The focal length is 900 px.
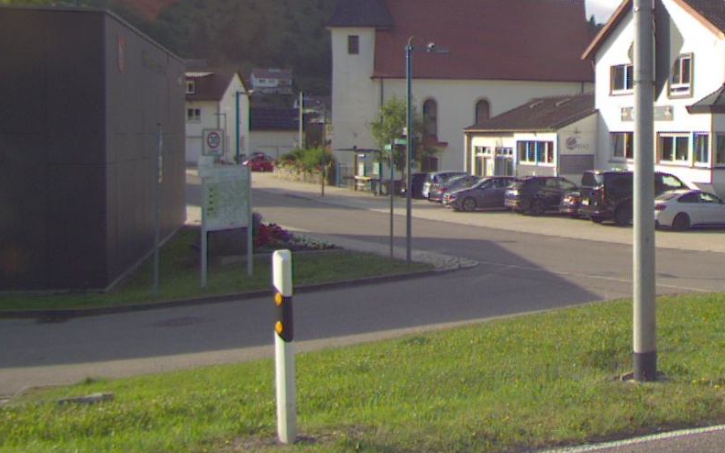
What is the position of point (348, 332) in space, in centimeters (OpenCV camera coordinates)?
(-15, 142, 1298)

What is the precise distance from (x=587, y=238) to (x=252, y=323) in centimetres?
1394

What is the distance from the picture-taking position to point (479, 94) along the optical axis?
66.8 metres

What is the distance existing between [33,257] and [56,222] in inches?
32.4

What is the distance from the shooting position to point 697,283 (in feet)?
47.2

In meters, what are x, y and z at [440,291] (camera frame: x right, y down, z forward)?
(1.42, 1.10, 16.08)

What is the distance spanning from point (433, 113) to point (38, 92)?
161 ft

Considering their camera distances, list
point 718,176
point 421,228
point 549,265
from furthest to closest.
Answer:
1. point 718,176
2. point 421,228
3. point 549,265

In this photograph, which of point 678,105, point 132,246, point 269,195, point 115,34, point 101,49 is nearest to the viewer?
point 101,49

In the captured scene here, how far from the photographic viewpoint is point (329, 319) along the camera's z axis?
46.4 ft

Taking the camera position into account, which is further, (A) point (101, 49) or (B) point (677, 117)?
(B) point (677, 117)

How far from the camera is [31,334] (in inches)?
572

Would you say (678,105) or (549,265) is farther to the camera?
(678,105)

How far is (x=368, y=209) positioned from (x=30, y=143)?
20641mm

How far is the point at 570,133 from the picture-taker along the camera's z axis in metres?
42.7

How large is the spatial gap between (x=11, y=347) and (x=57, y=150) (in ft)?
22.9

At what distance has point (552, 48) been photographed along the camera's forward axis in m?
66.6

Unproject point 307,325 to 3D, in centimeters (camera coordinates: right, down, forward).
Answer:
(-76, 138, 1372)

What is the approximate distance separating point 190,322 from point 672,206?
813 inches

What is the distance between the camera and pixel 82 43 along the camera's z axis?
1965 centimetres

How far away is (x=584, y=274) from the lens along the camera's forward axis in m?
16.6

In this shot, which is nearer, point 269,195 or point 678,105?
point 678,105

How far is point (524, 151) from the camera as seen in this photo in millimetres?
46079
